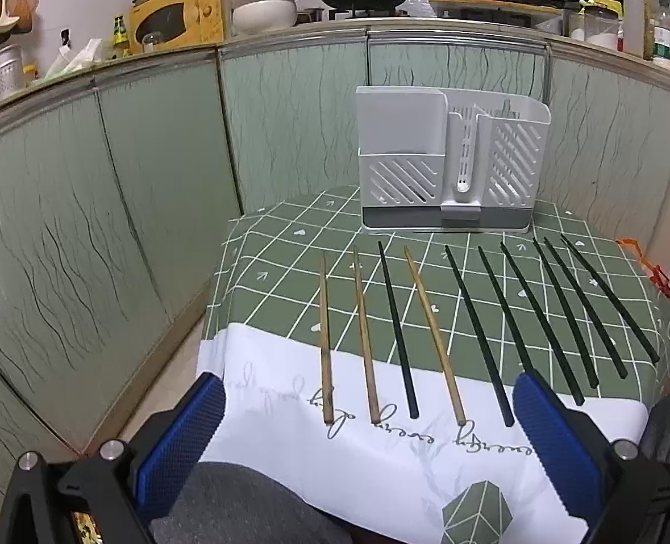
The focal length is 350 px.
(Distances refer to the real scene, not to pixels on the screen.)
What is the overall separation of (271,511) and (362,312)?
200 mm

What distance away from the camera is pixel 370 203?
1.407ft

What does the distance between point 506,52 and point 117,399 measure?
4.027 feet

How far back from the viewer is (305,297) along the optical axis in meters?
0.362

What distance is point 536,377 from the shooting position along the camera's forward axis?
0.092 metres

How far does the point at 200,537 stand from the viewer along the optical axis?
0.151 metres

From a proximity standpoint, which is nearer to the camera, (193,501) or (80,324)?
(193,501)

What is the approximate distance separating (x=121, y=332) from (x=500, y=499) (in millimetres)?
798

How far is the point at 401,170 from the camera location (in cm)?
39.8

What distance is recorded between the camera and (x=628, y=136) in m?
0.600

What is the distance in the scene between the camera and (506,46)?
621 millimetres

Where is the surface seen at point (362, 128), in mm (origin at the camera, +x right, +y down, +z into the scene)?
(31, -173, 393)

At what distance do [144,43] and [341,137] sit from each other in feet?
2.835

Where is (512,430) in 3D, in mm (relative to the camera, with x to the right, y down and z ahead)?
(129, 118, 215)

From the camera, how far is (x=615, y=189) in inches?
27.25

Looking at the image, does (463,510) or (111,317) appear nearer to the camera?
(463,510)

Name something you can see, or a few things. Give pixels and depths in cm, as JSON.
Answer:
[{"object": "green checked cloth", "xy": [282, 266], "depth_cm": 40.9}, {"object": "grey-trousered knee", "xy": [254, 539], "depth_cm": 16.3}, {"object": "white slotted utensil holder", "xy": [450, 167], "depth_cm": 39.6}]
